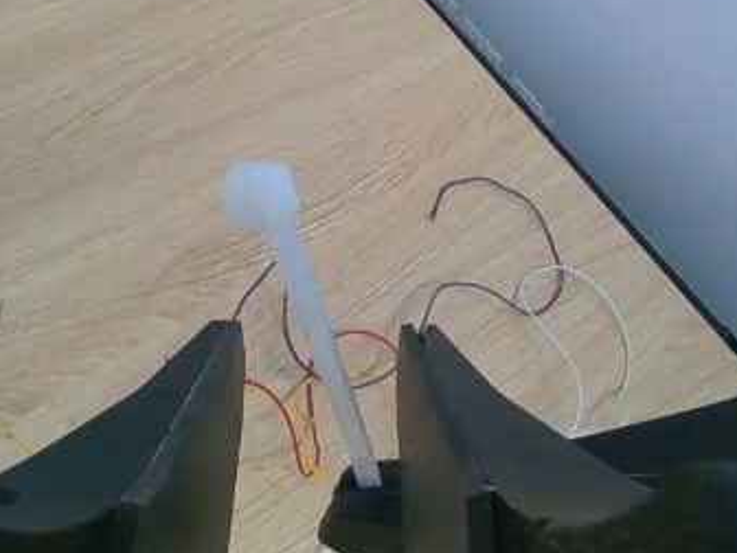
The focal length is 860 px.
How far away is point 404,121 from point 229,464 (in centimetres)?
49.3

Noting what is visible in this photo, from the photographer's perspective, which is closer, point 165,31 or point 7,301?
point 7,301

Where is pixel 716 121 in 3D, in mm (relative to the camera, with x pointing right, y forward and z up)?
(258, 650, 115)

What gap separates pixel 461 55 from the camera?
0.658m

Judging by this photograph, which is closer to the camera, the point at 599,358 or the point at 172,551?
the point at 172,551

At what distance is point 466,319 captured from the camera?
21.36 inches

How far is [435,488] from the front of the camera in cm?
9.4

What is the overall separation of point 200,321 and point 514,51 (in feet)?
1.325

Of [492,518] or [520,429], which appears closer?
[492,518]

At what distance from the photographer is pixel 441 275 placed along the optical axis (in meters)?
0.550

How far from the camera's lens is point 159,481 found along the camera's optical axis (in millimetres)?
77

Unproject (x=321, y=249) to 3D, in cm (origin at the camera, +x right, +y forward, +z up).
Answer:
(-2.9, 51.5, 1.7)

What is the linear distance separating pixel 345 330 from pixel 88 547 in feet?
1.453

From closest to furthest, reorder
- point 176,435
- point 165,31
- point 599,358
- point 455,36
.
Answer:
point 176,435
point 165,31
point 599,358
point 455,36

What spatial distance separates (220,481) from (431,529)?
1.23 inches

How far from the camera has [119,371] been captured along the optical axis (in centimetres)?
42.4

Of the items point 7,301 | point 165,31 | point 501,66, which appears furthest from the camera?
point 501,66

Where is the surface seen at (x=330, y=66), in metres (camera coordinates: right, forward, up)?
(-0.027, 0.588, 0.145)

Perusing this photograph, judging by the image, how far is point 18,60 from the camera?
0.475 m

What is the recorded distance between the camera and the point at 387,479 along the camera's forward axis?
0.156m

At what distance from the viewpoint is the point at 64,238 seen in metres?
0.442

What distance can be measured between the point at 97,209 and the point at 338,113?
186mm

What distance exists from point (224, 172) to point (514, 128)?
24.4cm
